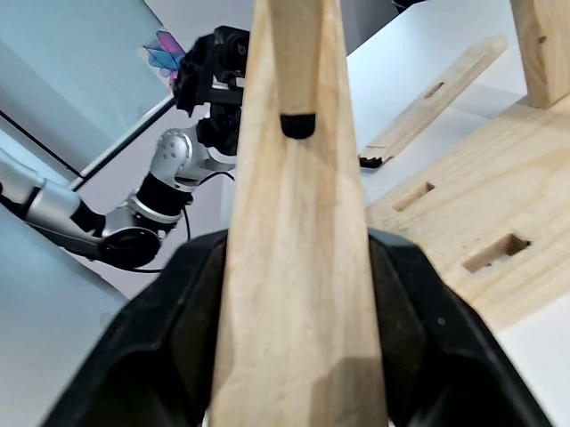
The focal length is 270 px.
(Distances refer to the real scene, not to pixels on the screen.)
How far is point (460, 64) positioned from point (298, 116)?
1.331 ft

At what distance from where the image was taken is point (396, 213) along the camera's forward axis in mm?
228

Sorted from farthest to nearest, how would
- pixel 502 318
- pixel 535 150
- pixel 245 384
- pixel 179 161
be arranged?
pixel 179 161
pixel 535 150
pixel 502 318
pixel 245 384

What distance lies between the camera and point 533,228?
0.520 ft

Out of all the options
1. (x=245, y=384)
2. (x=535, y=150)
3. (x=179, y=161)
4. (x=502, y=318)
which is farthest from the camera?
(x=179, y=161)

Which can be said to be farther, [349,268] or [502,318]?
[502,318]

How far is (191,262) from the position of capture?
0.068m

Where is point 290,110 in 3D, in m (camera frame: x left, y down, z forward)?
(-0.001, -0.039, 0.089)

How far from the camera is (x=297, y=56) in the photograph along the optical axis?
70 millimetres

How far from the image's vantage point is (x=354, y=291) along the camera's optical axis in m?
0.074

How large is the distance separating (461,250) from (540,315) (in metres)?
0.051

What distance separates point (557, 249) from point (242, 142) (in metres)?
0.172

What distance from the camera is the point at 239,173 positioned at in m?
0.095

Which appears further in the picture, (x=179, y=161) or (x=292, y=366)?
(x=179, y=161)

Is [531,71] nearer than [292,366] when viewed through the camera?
No

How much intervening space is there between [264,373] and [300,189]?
5.4 cm

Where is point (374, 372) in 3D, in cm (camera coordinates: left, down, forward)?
(-2.1, 3.5, 6.5)

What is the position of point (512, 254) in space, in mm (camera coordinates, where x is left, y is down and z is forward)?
(-136, 17, 164)

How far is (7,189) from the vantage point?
0.300 metres

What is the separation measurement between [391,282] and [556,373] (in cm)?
13.7

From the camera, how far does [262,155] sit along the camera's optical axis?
95mm

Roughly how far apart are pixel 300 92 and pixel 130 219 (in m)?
0.380

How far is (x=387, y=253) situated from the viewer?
0.070 meters
